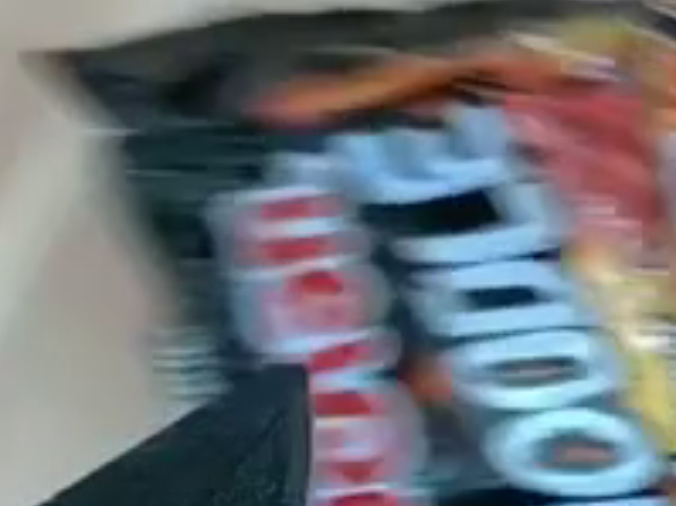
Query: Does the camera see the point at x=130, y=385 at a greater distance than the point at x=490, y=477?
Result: Yes.
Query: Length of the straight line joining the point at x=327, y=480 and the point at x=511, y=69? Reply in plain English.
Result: roughly 0.053 m
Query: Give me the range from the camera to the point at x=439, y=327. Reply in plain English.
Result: The depth is 0.127 m.
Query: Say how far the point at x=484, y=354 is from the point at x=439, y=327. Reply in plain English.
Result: 0.006 m or so.
